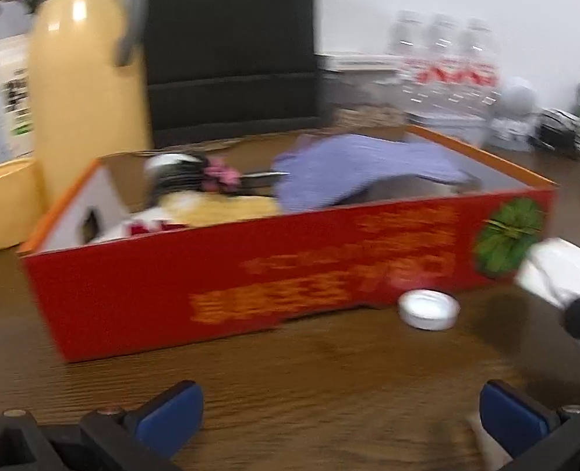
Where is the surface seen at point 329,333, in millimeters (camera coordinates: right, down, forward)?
(22, 55, 240)

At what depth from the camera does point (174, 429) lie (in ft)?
0.39

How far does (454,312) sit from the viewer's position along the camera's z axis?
0.24 meters

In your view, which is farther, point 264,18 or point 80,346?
point 264,18

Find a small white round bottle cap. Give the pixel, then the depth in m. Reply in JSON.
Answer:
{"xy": [428, 307], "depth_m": 0.240}

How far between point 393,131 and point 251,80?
21.5 centimetres

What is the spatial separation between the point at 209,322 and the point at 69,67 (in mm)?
326

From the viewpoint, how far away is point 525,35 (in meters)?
0.67

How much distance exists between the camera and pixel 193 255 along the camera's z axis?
21.3 centimetres

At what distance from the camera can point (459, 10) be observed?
2.120ft

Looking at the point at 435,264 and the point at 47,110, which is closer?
the point at 435,264

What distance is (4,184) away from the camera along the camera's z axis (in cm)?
38.1

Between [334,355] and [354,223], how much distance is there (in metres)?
0.07

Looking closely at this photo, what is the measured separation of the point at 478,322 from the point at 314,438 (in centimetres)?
12.7

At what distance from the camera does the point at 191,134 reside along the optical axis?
0.57m

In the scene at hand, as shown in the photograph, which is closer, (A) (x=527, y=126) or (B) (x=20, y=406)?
(B) (x=20, y=406)

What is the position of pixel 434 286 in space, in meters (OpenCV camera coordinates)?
(0.090, 0.031, 0.260)

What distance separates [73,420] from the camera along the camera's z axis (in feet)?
0.61
